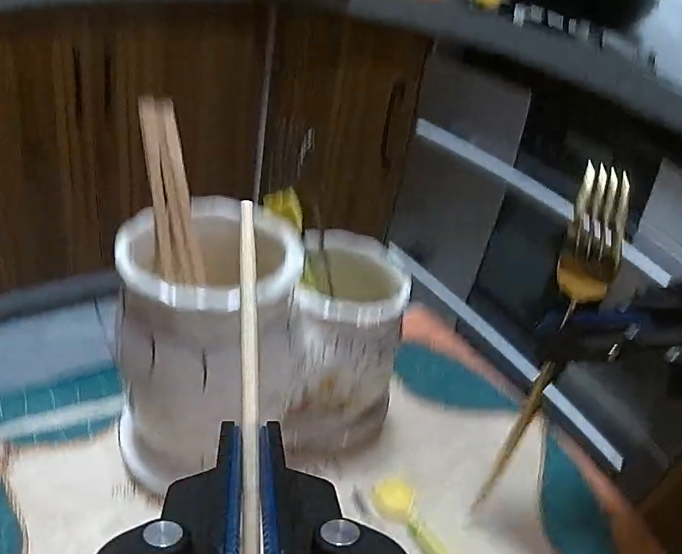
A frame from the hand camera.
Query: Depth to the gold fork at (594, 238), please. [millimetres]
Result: Looks like 197 mm.
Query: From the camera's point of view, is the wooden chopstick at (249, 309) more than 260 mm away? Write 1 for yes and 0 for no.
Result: 0
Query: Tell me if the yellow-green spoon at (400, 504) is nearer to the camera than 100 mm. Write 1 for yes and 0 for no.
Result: 0
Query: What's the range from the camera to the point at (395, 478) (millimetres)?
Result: That's 308 mm.
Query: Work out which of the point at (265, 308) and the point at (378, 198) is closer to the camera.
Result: The nearer one is the point at (265, 308).
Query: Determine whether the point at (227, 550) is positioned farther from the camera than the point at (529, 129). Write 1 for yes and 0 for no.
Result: 0
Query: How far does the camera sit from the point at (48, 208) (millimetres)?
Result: Close to 929 mm.
